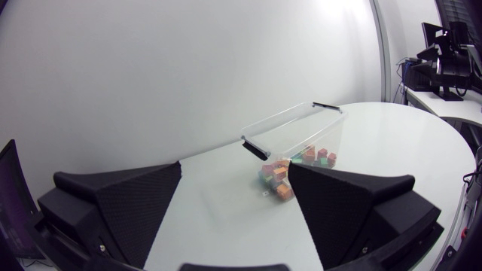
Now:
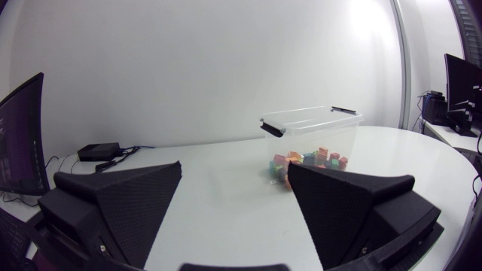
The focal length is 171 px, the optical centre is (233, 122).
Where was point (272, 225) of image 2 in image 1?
[272, 242]
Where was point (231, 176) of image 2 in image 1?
[223, 193]
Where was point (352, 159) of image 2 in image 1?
[340, 155]
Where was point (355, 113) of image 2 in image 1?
[339, 109]
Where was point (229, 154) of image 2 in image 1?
[216, 166]
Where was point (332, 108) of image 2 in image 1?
[313, 104]
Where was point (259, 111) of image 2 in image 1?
[237, 112]
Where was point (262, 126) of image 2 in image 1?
[244, 145]
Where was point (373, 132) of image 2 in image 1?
[356, 112]
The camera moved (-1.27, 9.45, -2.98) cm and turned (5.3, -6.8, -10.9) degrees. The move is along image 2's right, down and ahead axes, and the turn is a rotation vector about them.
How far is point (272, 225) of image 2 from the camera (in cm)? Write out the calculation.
Same point in image 1: (272, 242)
Lens distortion: too large to triangulate
Estimated depth ≈ 29.7 cm
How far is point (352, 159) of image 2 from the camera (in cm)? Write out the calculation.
Same point in image 1: (340, 155)
Lens distortion: too large to triangulate
Estimated depth ≈ 49.1 cm
